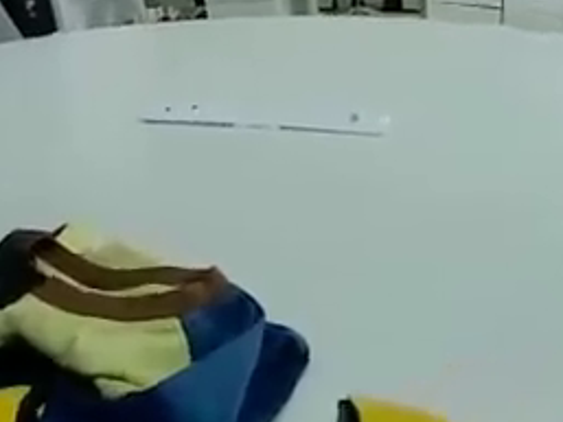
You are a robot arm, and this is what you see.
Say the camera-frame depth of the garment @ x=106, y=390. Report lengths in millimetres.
The camera is 194 millimetres from the garment @ x=106, y=390.

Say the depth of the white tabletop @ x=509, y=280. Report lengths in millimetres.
The camera is 290 millimetres from the white tabletop @ x=509, y=280.

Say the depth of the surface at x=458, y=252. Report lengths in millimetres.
The camera is 318 millimetres from the surface at x=458, y=252.

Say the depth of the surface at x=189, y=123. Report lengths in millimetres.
The camera is 529 millimetres from the surface at x=189, y=123.

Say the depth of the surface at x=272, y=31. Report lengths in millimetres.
The camera is 885 millimetres from the surface at x=272, y=31.

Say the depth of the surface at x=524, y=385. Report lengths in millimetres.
The camera is 221 millimetres from the surface at x=524, y=385.

